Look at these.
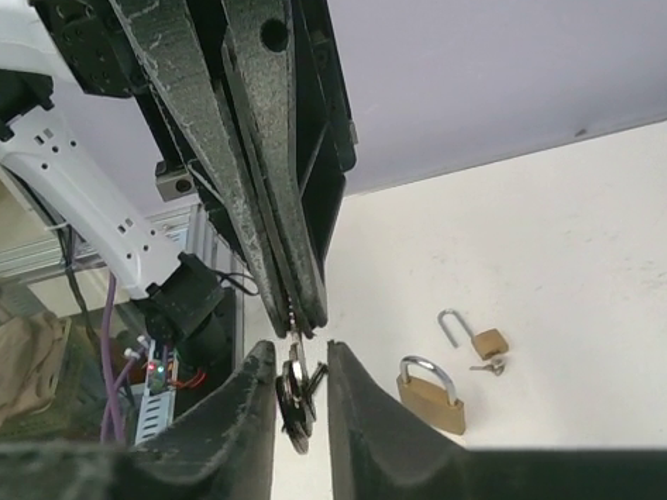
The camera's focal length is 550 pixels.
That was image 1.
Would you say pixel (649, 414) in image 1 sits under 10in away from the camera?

No

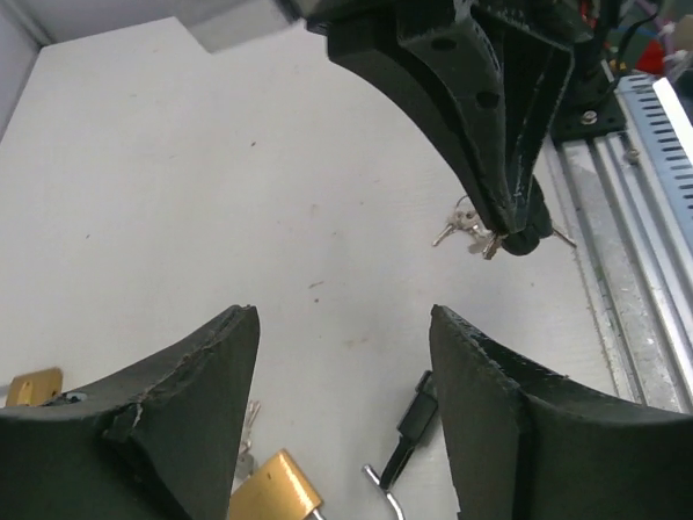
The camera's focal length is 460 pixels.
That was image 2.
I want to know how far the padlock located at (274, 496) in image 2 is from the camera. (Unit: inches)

13.3

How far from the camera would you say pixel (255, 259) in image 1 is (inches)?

5.8

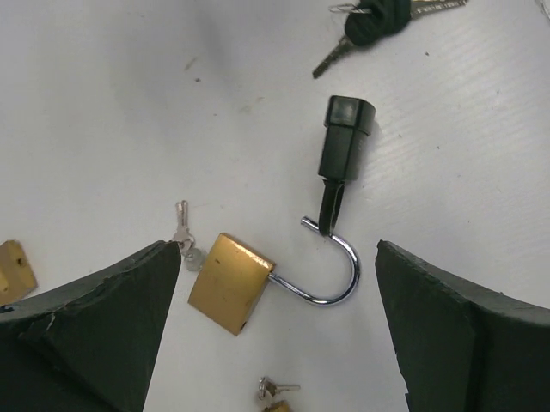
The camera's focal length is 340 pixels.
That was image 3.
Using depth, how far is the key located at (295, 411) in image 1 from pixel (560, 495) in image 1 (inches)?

4.0

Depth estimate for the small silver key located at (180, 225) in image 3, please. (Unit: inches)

11.5

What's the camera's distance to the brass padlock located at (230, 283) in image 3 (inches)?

10.3

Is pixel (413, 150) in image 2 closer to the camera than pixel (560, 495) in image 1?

No

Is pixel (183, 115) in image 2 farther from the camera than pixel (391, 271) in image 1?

No

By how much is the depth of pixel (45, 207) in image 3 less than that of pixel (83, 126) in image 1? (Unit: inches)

17.3

